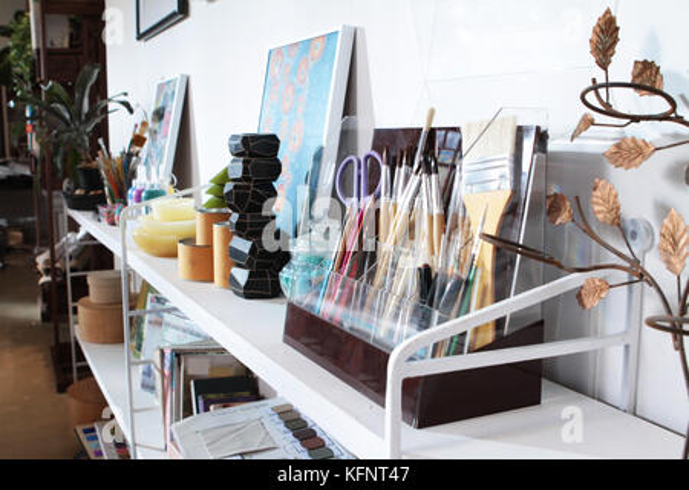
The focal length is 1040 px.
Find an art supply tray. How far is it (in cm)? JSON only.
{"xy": [375, 340], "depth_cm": 97.1}
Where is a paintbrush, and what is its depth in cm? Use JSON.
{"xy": [490, 199], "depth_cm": 98.3}
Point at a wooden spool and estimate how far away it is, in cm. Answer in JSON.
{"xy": [221, 254], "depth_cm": 133.4}
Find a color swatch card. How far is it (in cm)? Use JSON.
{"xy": [254, 434], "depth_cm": 136.2}
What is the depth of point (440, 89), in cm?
117.3
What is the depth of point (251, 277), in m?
1.27
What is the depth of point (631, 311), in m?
0.98
